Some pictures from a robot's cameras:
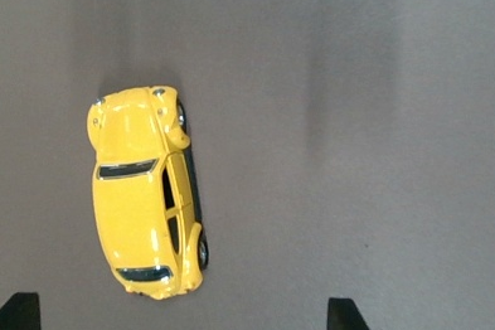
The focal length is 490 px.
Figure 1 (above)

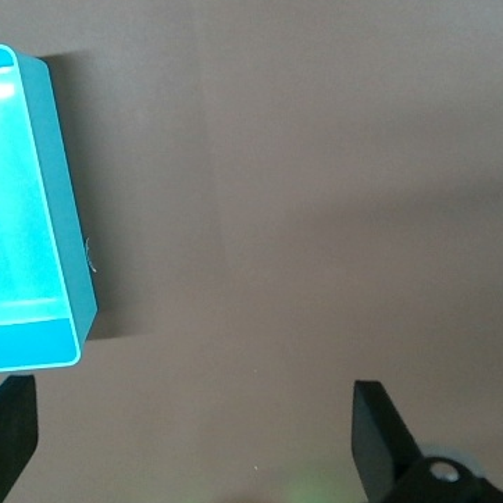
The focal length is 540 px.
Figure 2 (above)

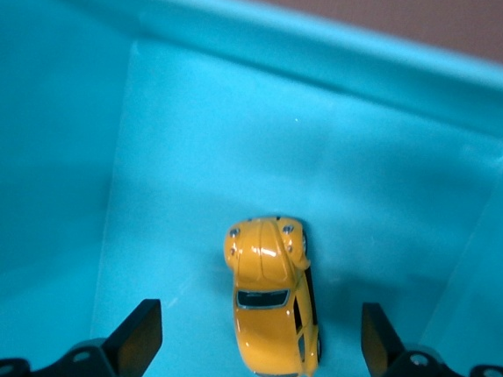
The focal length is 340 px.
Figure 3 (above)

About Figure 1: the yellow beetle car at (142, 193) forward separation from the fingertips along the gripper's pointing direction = 0.062 m.
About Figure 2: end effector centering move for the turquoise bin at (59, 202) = 0.170 m to the left and 0.032 m up.
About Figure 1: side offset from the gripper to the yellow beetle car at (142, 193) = 0.023 m to the left.
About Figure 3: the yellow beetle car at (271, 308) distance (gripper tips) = 0.019 m.
